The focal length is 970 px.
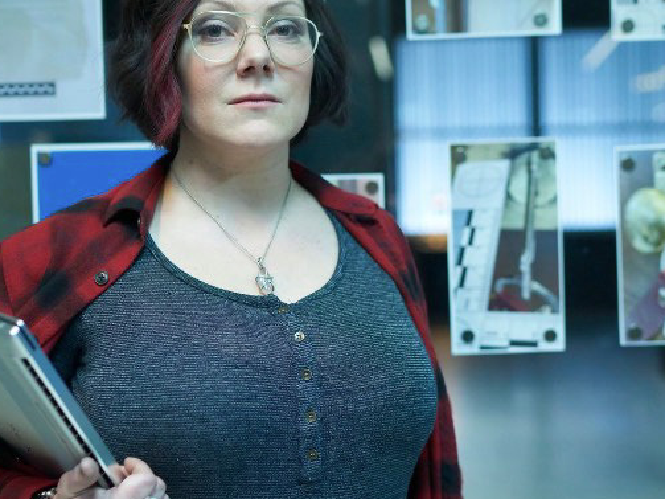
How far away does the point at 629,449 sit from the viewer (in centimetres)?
180

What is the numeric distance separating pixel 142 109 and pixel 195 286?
9.7 inches

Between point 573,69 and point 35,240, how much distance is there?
3.44 feet

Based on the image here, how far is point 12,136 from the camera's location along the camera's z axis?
6.04 ft

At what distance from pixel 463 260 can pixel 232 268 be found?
0.73 metres

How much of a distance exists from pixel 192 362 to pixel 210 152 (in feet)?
0.92

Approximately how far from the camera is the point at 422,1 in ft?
5.83

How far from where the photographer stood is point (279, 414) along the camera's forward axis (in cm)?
105

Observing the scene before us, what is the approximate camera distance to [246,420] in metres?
1.05

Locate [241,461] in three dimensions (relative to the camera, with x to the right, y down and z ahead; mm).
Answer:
(-99, 230, 1057)

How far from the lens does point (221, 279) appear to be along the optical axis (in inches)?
45.0

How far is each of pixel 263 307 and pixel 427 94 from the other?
81 cm

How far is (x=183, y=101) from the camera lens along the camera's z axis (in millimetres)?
1174

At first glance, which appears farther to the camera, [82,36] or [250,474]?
[82,36]

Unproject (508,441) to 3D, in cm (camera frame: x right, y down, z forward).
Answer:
(33, 36, 181)

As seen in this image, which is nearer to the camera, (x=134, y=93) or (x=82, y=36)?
(x=134, y=93)

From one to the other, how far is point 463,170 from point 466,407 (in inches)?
17.5

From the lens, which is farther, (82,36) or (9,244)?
(82,36)

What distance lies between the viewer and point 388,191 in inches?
70.5

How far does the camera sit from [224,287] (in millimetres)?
1132

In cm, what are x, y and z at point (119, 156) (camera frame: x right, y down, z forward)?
(-39, -17, 182)
